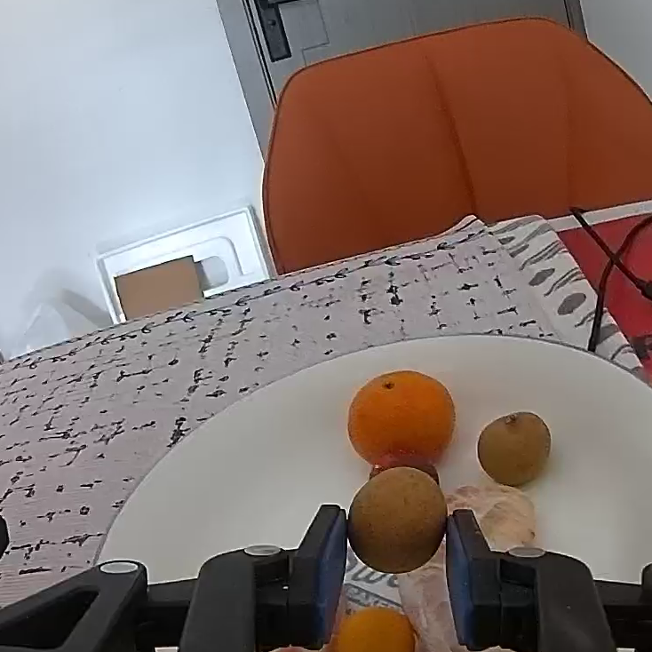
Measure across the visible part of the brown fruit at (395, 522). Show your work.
True span ≈ 2.2 cm
Endpoints: (380, 570), (414, 468)
Span in pixels = √((414 − 380)² + (570 − 468)²) = 108 px
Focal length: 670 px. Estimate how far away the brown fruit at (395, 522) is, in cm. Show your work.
Depth = focal length × true span ÷ span in pixels = 670 × 2.2 ÷ 108 = 13.6 cm
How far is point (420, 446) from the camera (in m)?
0.25
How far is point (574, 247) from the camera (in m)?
0.42
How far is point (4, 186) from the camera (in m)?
1.59
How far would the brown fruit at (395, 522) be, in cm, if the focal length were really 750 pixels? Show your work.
Depth = focal length × true span ÷ span in pixels = 750 × 2.2 ÷ 108 = 15.3 cm
